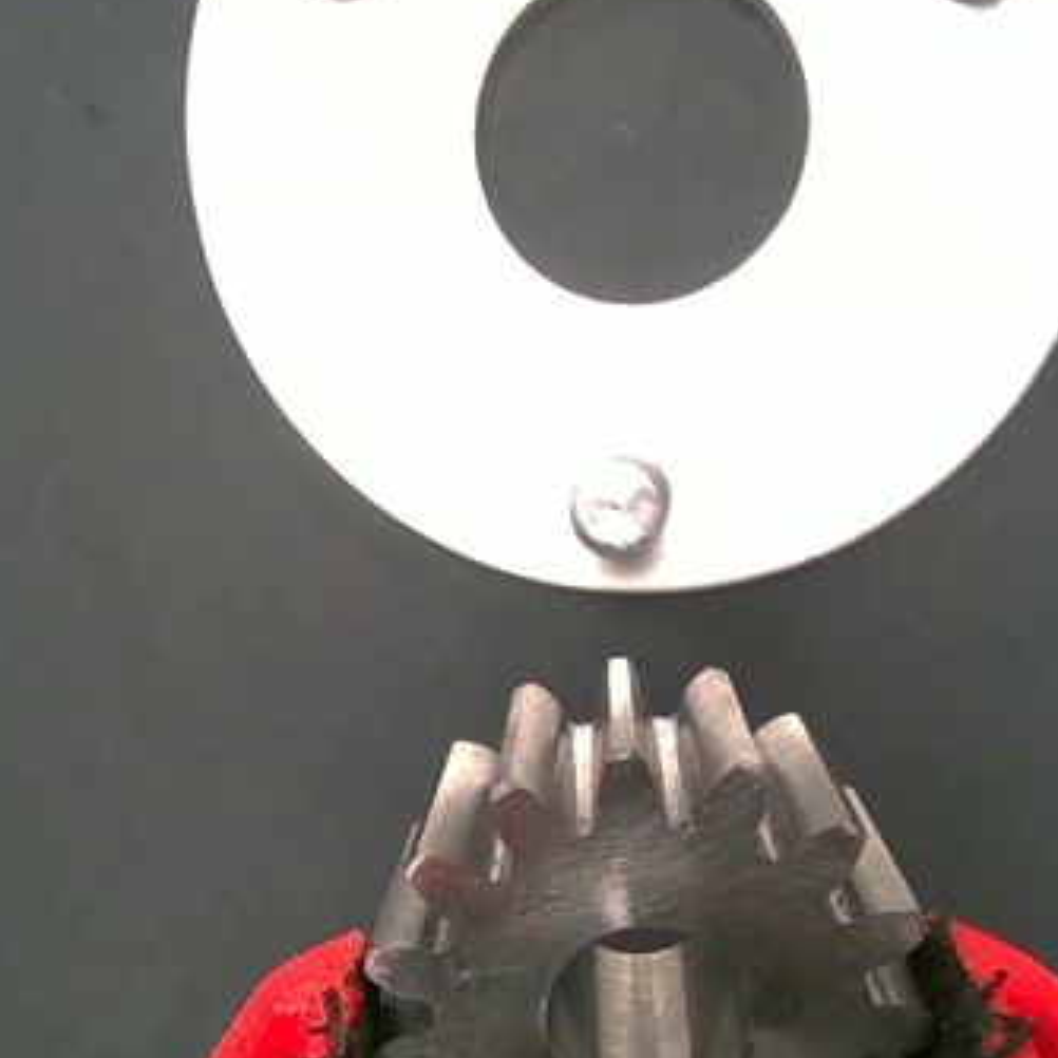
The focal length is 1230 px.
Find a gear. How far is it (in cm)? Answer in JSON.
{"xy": [593, 1034], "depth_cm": 9.7}
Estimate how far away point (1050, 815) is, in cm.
19.8
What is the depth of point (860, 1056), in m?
0.089
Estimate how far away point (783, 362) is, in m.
0.181
